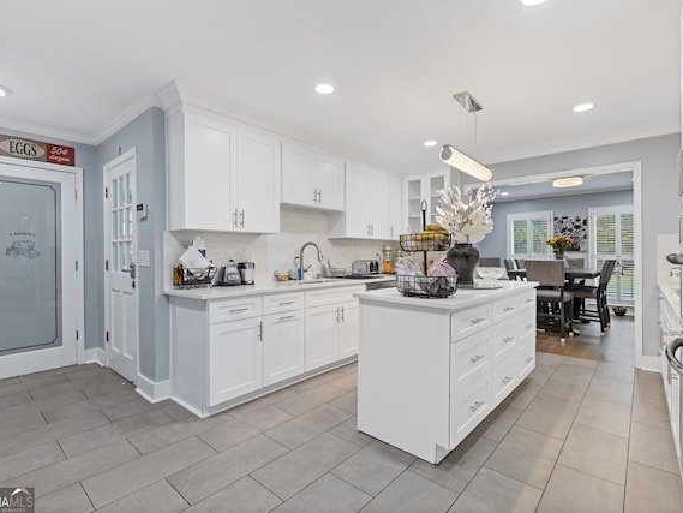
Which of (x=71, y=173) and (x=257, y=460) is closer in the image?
(x=257, y=460)

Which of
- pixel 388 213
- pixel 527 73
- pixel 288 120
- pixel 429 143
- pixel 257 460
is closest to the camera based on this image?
pixel 257 460

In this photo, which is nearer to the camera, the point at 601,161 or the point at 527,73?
the point at 527,73

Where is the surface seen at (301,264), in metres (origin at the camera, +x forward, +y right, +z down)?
(4.07, -0.46, 0.10)

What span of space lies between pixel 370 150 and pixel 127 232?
2894mm

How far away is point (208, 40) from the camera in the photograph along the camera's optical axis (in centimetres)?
215

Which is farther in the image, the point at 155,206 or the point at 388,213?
the point at 388,213

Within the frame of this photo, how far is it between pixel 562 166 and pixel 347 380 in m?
3.52

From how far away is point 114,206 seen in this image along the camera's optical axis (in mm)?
3543

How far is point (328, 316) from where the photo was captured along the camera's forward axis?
3477mm

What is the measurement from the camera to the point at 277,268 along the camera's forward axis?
3.89 m

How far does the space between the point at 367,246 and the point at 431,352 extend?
3310 millimetres

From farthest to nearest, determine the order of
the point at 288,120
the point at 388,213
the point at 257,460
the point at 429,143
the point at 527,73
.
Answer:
the point at 388,213 > the point at 429,143 > the point at 288,120 > the point at 527,73 > the point at 257,460

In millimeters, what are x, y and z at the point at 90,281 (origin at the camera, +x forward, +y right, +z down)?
(3860, -2753, 276)

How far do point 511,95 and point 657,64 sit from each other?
91 centimetres

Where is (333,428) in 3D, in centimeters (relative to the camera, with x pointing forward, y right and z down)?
(239, -6, 117)

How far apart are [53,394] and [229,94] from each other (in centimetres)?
293

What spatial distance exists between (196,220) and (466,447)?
2.52 meters

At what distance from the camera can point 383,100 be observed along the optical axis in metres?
3.01

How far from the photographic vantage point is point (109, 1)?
181cm

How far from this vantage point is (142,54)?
7.50ft

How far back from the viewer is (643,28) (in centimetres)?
204

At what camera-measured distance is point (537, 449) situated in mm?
2123
